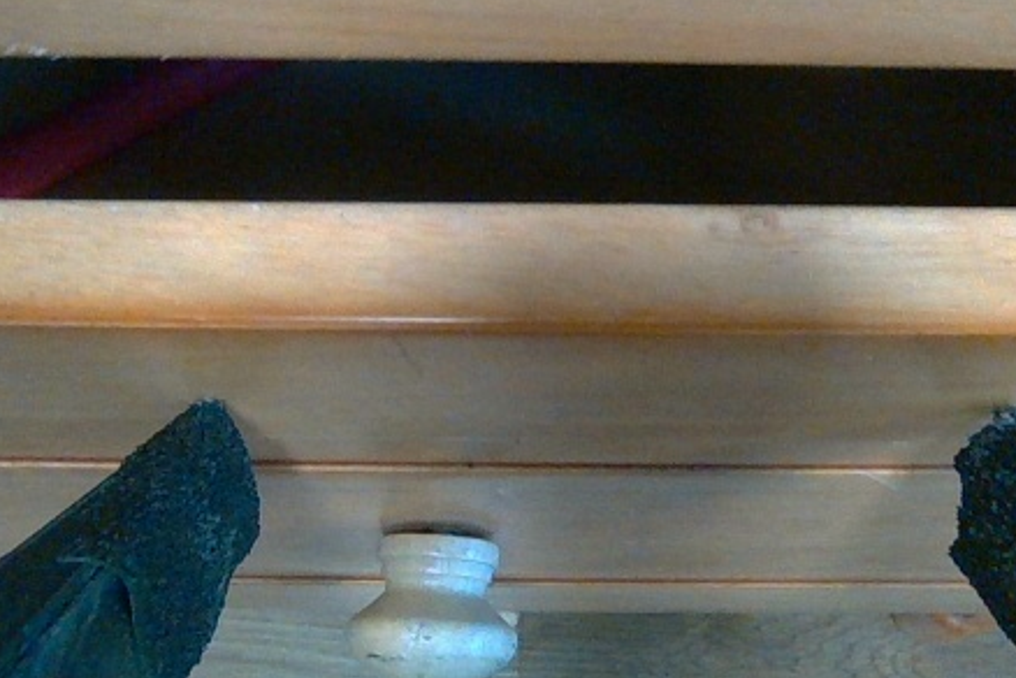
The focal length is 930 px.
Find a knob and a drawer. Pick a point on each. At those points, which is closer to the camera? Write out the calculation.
Knob: at (432, 604), depth ≈ 11.7 cm
Drawer: at (509, 265), depth ≈ 7.7 cm
Compare the depths: 7.7 < 11.7
Closer: drawer
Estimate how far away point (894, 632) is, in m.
0.450
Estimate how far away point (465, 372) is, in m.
0.083
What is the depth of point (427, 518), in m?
0.123
